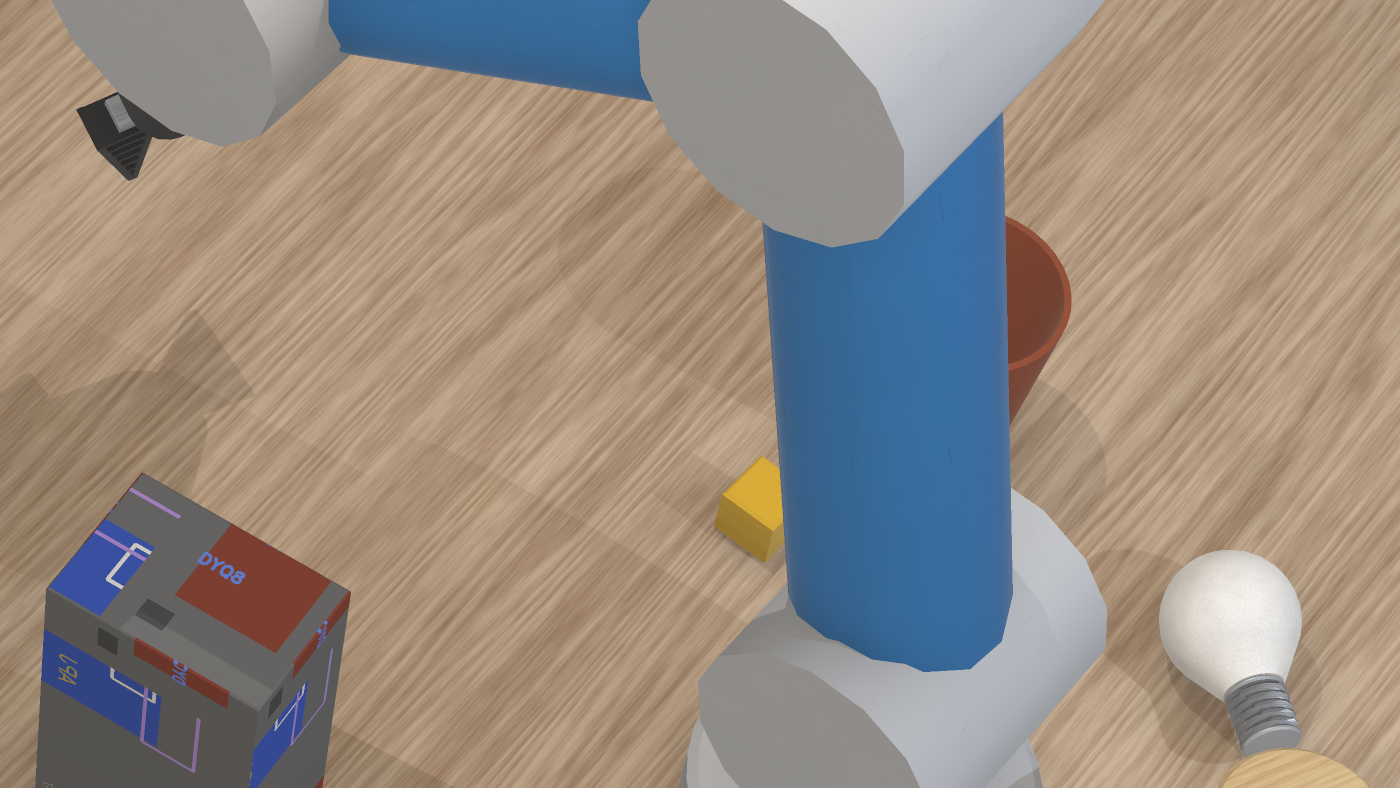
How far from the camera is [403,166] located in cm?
215.1

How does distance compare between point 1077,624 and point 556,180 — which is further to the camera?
point 556,180

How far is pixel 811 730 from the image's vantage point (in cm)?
184.9

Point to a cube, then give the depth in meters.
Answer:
[754, 510], 2.039 meters

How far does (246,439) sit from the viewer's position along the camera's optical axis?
205.8 centimetres

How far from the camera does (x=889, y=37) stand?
5.205 feet

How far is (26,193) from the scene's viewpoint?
211.5 centimetres

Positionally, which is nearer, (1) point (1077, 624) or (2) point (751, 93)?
(2) point (751, 93)

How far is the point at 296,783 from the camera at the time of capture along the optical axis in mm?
1893

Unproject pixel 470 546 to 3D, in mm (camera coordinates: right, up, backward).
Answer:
(-94, -63, -2042)

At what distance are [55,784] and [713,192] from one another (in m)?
0.433

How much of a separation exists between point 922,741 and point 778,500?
0.239m

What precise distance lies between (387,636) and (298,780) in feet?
0.429

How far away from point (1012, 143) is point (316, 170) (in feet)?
1.018

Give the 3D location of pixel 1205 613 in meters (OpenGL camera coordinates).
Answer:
(0.204, -0.089, -2.011)

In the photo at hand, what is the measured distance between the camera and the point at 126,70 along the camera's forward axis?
1.737m

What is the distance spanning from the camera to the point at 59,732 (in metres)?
1.876

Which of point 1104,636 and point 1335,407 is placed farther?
point 1335,407
